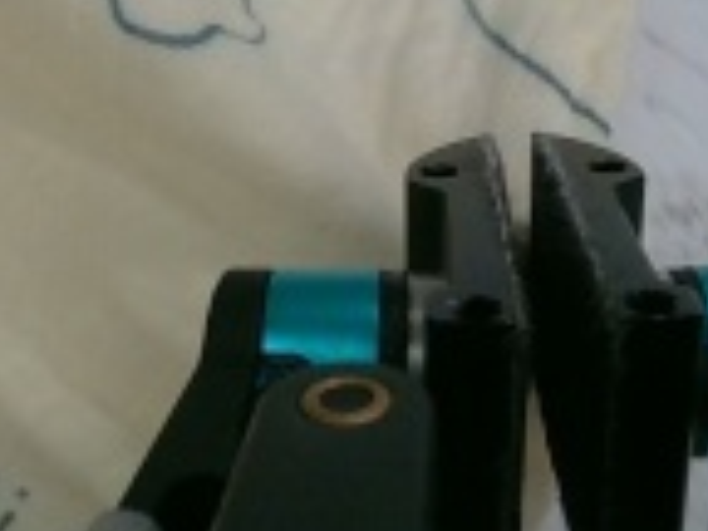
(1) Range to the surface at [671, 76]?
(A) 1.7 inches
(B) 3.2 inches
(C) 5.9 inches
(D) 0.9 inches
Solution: (C)
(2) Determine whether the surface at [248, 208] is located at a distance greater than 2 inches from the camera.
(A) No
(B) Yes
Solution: (B)
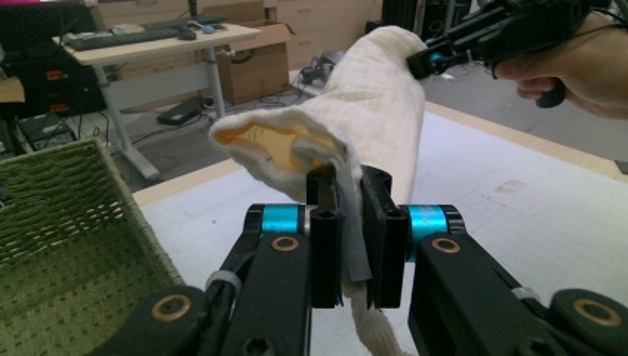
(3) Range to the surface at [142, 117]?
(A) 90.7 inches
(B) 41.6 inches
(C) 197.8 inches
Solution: (A)
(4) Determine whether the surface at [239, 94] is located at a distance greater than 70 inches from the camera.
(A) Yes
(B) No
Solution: (A)
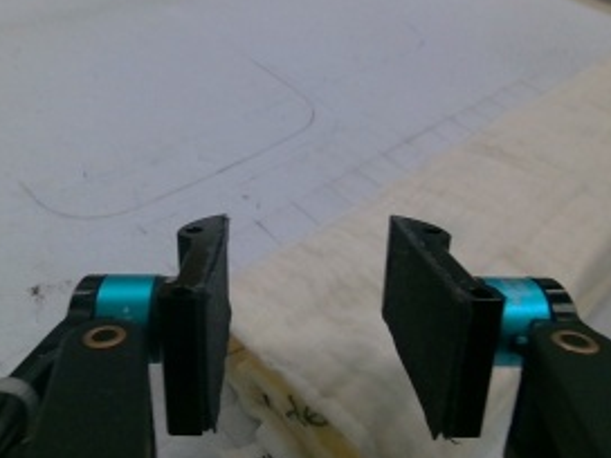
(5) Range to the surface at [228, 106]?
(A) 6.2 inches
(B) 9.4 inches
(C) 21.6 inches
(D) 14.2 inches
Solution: (B)
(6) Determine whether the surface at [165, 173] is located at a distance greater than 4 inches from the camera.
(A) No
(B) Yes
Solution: (B)
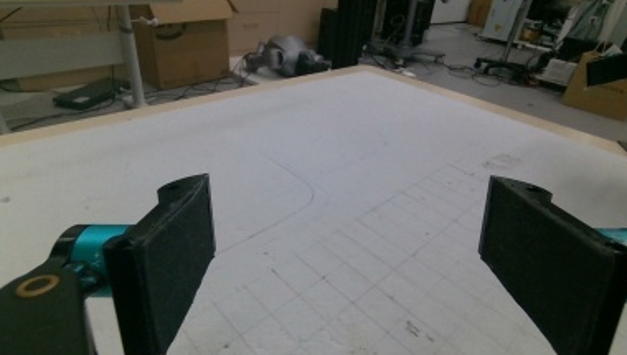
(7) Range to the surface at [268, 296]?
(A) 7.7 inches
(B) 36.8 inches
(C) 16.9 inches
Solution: (A)
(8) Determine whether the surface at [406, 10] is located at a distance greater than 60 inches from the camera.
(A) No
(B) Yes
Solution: (B)
